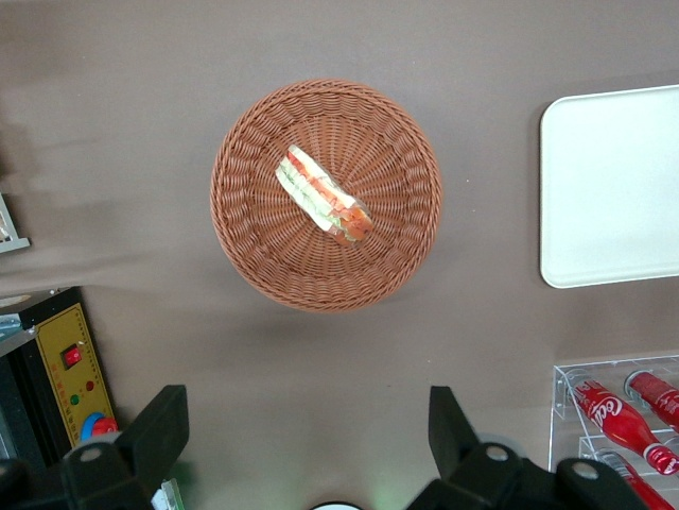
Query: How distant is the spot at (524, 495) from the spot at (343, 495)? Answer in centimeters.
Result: around 67.9 cm
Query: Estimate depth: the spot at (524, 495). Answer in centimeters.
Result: around 9.7 cm
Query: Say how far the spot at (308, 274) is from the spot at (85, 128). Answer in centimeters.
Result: around 35.9 cm
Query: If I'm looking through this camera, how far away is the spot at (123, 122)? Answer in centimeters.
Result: around 55.0 cm
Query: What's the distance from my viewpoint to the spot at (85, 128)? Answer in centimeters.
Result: around 55.0 cm
